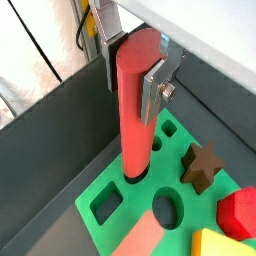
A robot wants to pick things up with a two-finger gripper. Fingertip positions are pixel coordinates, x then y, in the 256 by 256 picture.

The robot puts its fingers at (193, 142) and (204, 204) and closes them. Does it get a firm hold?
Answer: Yes

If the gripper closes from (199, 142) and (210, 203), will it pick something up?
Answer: Yes

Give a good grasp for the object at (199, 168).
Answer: [[180, 148], [215, 190]]

